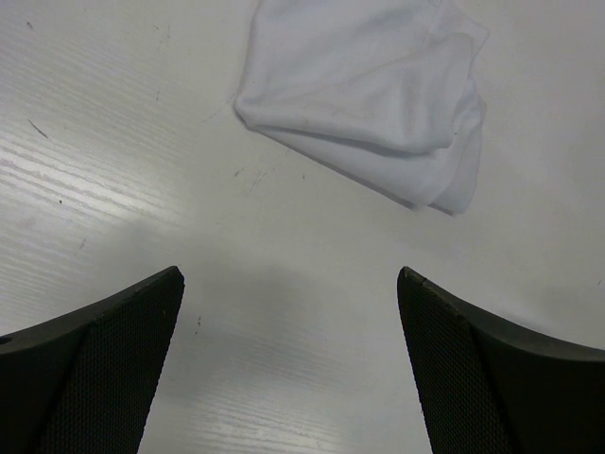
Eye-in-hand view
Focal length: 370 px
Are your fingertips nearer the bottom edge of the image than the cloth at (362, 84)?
Yes.

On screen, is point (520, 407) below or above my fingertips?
Below.

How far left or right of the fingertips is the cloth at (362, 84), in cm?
4.7 cm right.

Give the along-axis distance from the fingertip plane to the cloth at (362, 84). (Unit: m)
0.165 m.

